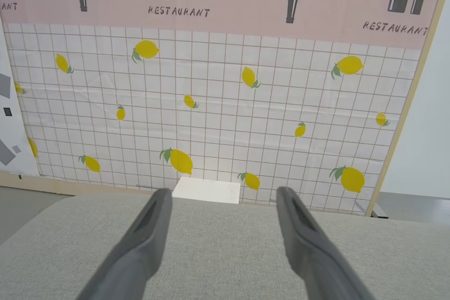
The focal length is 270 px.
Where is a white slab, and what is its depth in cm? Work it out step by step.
Pixel: (193, 188)
Edge pixels: (176, 186), (239, 194)
Span in pixels = sqrt((239 - 176)**2 + (194 - 186)**2) = 64 px
Real span ~ 20.7 cm
Depth = focal length * real span / span in pixels = 270 * 20.7 / 64 = 87.3 cm
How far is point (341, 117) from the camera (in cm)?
78.3
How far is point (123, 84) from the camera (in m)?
0.823
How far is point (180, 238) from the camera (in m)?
0.335
